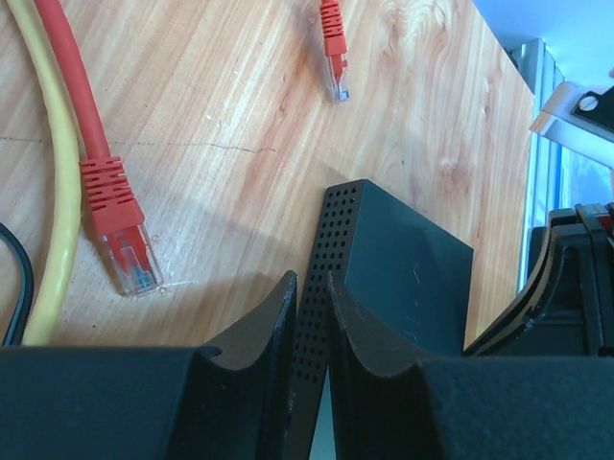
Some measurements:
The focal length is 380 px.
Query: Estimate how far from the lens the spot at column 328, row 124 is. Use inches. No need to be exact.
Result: 7
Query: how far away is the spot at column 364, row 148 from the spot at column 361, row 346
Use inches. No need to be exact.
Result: 6
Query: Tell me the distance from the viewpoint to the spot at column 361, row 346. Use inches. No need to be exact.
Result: 3
